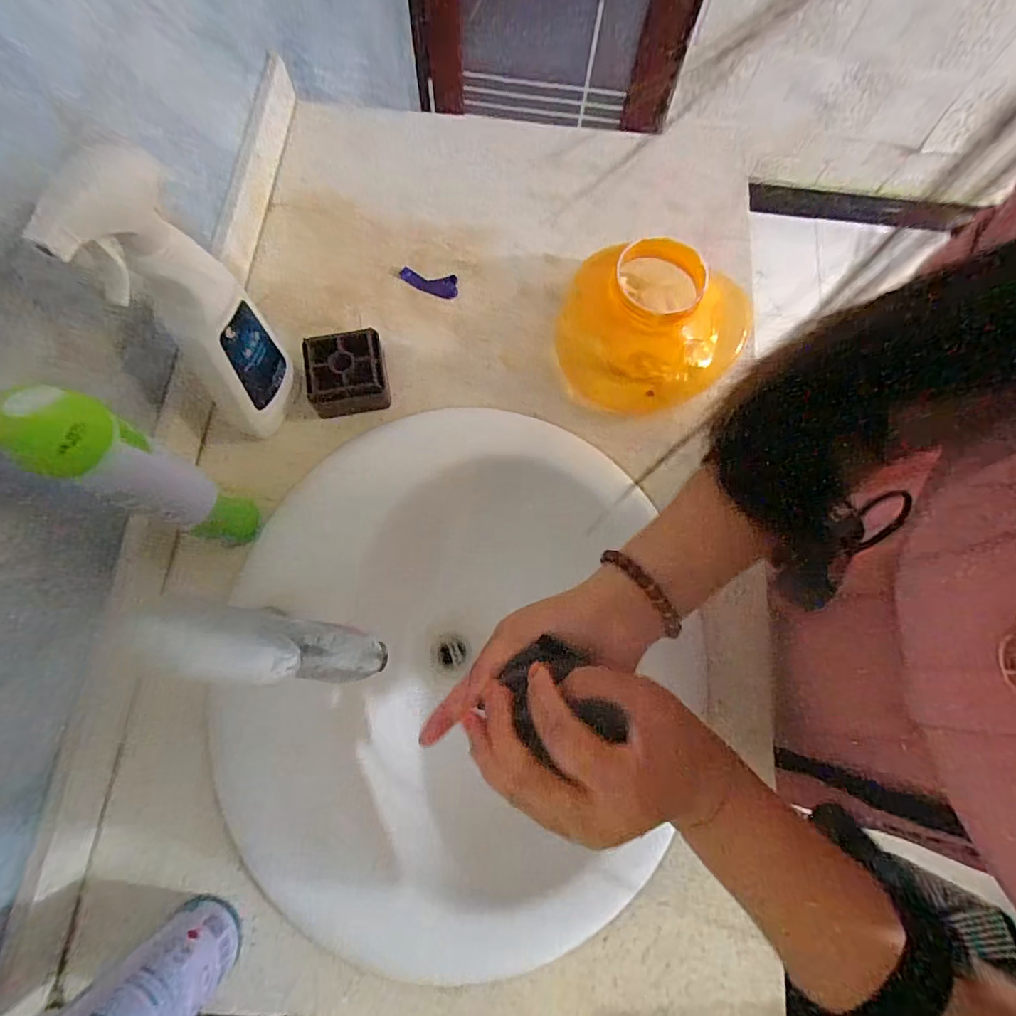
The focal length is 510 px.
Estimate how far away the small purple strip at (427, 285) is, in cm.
59.5
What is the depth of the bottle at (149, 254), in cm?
41.1
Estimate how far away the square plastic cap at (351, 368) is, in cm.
53.8
